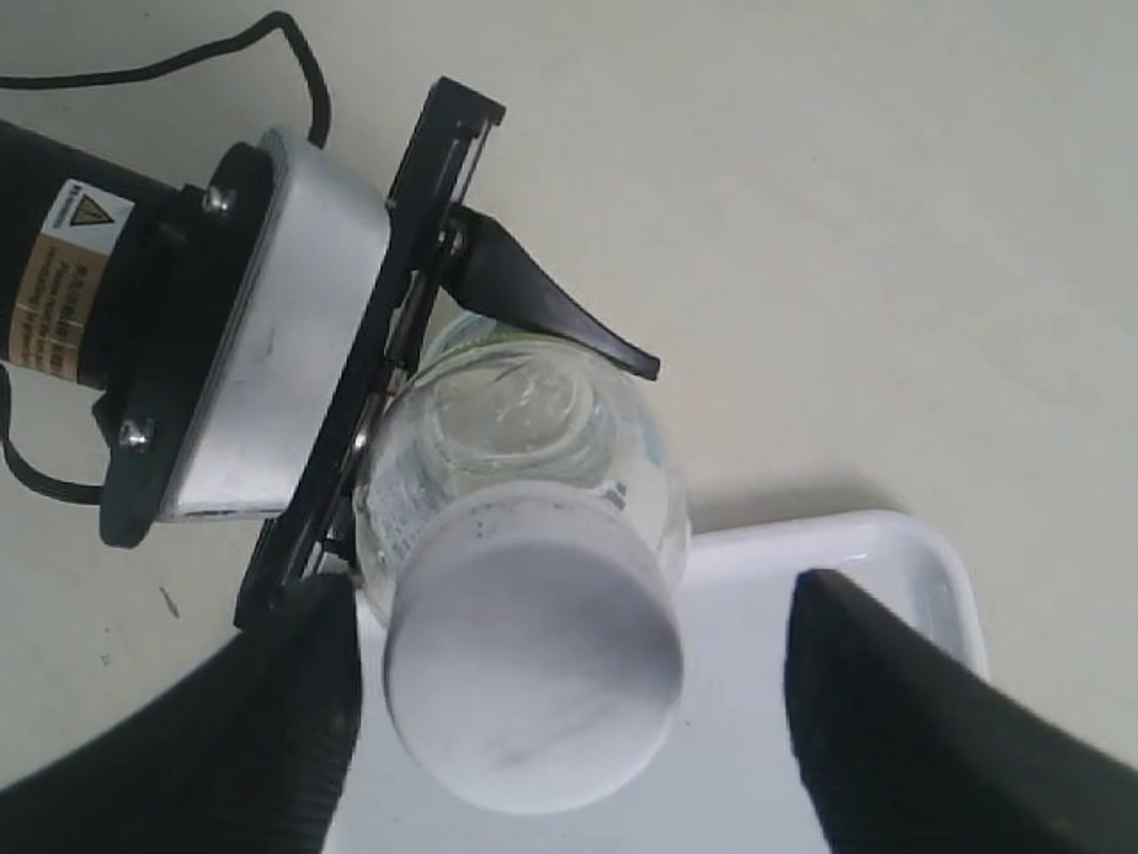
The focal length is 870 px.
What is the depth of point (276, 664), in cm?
9.2
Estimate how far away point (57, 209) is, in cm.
20.0
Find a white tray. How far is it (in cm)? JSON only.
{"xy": [721, 790], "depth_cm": 32.5}
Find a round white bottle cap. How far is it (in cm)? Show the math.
Location: (536, 657)
Endpoints: (533, 483), (533, 813)
Span in pixels = 813 - 483 = 330 px
True span ≈ 4.2 cm
Distance from the camera = focal length × true span / span in pixels = 870 × 4.2 / 330 = 11.1 cm
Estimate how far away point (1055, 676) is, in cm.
32.4
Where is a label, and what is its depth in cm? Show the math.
Location: (80, 230)
Endpoints: (35, 369), (95, 189)
Span in pixels = √((95 - 35)² + (369 - 189)²) = 190 px
True span ≈ 4.5 cm
Distance from the camera = focal length × true span / span in pixels = 870 × 4.5 / 190 = 20.6 cm
